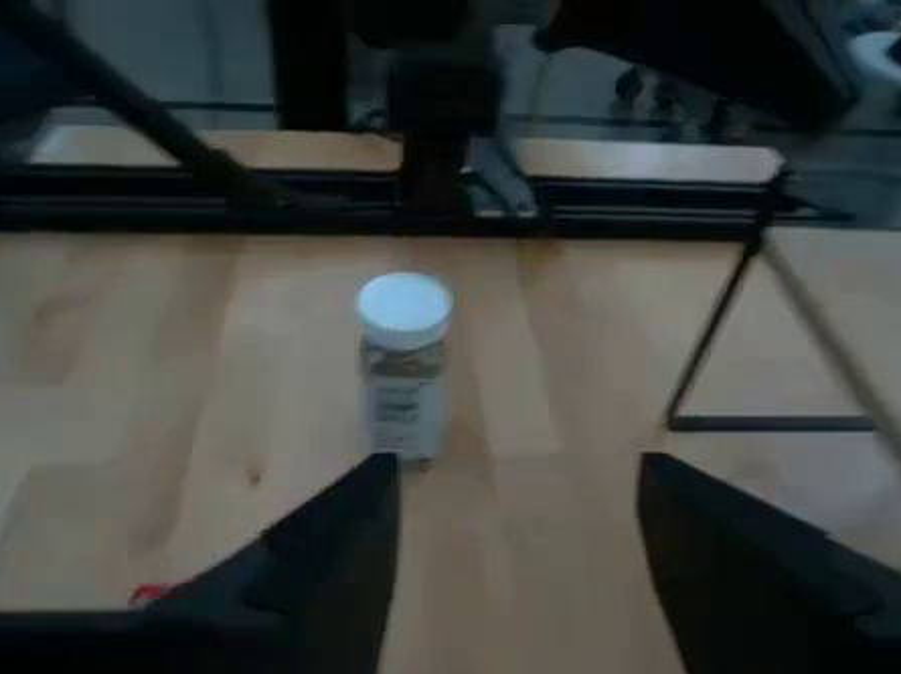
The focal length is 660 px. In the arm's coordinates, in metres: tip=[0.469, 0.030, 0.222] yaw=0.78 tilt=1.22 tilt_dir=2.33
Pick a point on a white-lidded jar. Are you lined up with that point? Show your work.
White-lidded jar: at (405, 385)
Spot straight below the gripper: below the picture
Error right in the picture ≈ -0.026 m
Error up in the picture ≈ 0.171 m
Picture right, in the arm's axes = (cos(yaw), sin(yaw)) = (cos(0.78), sin(0.78)) = (0.711, 0.703)
Picture up, in the arm's axes = (-sin(yaw), cos(yaw)) = (-0.703, 0.711)
Move = error right × picture right + error up × picture up = -0.026 × (0.711, 0.703) + 0.171 × (-0.703, 0.711) = (-0.139, 0.103) m
Target = tip + move = (0.469, 0.030) + (-0.139, 0.103) = (0.330, 0.133) m
Distance to move = √((-0.139)² + 0.103²) = 0.173 m
Lined up (within 0.02 m)? 0.173 ≥ 0.02, so no
